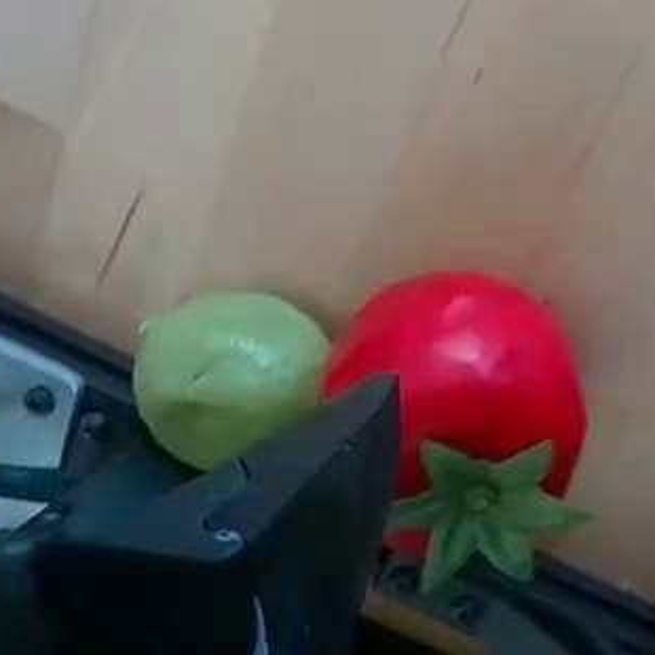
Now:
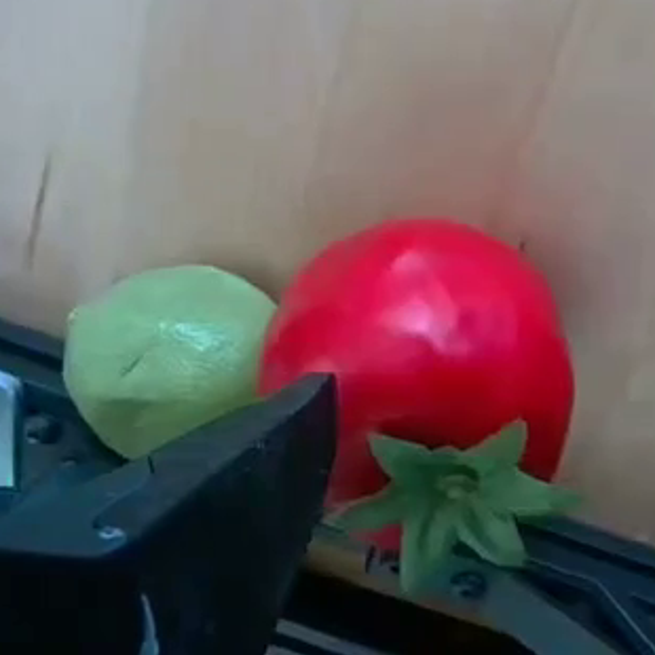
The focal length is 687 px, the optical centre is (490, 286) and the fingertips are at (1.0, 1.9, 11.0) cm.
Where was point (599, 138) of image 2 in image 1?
[620, 222]
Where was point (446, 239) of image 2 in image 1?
[492, 289]
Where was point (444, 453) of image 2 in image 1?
[480, 464]
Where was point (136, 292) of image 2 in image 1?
[209, 309]
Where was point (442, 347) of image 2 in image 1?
[488, 374]
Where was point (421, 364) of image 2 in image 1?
[469, 386]
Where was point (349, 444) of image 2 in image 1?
[404, 451]
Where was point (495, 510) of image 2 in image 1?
[512, 523]
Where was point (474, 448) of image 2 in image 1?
[507, 462]
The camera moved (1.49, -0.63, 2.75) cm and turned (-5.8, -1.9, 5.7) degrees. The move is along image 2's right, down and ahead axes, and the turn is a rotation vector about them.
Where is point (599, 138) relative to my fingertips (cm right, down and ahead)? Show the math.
Same point in image 1: (620, 222)
Lens distortion: small
Without the rotation = (620, 222) rotated by (5.8, 1.9, -5.7) degrees = (635, 136)
Disparity in x = 635 - 599 = 36 px
Pixels from centre = 635 - 490 = 145 px
Depth = (focal length · move right - pixels from centre · move ahead) / disparity = (687 · 1.49 - 145 · 2.75) / 36 = (1023.63 - 398.75) / 36 = 624.88 / 36 = 17.4 cm
Right of the camera = (x - centre x) · depth / focal length = (599 - 490) · 17.4 / 687 = 2.8 cm
Down from the camera = (y - centre y) · depth / focal length = (138 - 286) · 17.4 / 687 = -3.7 cm
Offset = (right, down, depth) - fingertips = (2.8, -3.7, 17.4) - (1.0, 1.9, 11.0) = (1.8, -5.6, 6.4) cm
Would the fingertips close on that exact spot? no
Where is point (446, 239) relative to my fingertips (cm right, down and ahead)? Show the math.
Same point in image 1: (492, 289)
Lens distortion: small
Without the rotation = (492, 289) rotated by (5.8, 1.9, -5.7) degrees = (512, 218)
Disparity in x = 512 - 446 = 66 px
Pixels from centre = 512 - 490 = 22 px
Depth = (focal length · move right - pixels from centre · move ahead) / disparity = (687 · 1.49 - 22 · 2.75) / 66 = (1023.63 - 60.5) / 66 = 963.13 / 66 = 14.6 cm
Right of the camera = (x - centre x) · depth / focal length = (446 - 490) · 14.6 / 687 = -0.9 cm
Down from the camera = (y - centre y) · depth / focal length = (239 - 286) · 14.6 / 687 = -1.0 cm
Offset = (right, down, depth) - fingertips = (-0.9, -1.0, 14.6) - (1.0, 1.9, 11.0) = (-1.9, -2.9, 3.6) cm
Would the fingertips close on that exact spot? no
